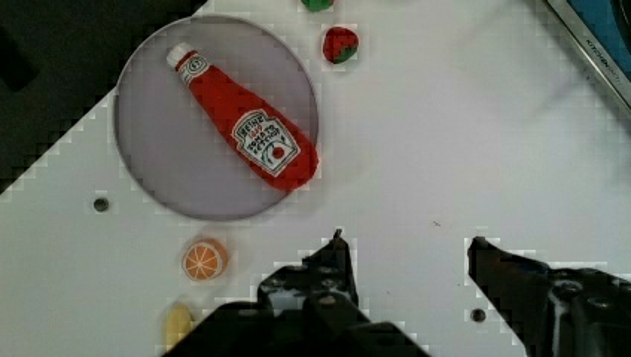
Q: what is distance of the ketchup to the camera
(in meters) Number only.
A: 0.496
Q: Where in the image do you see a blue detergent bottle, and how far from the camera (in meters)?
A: Blue detergent bottle not found.
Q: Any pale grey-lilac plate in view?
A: Yes.
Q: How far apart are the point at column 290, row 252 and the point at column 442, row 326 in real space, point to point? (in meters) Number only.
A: 0.203
